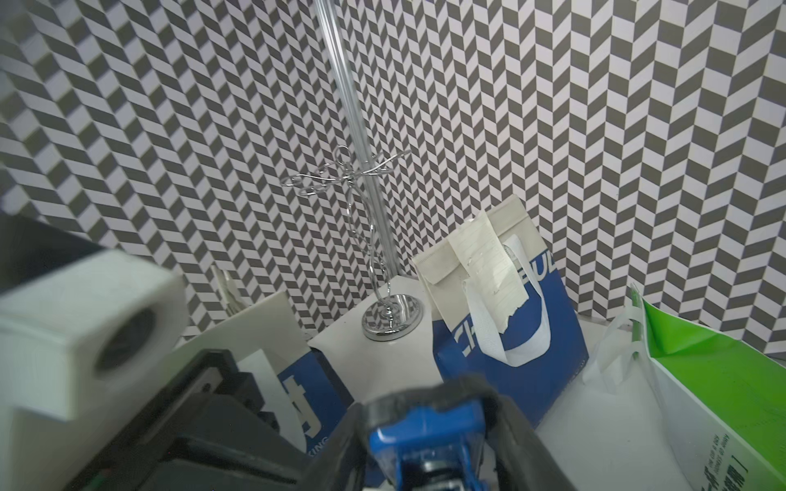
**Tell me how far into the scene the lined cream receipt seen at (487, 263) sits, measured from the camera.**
approx. 13.7 inches

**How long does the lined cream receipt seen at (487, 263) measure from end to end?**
approx. 4.8 inches

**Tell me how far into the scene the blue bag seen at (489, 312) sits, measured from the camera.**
approx. 13.1 inches

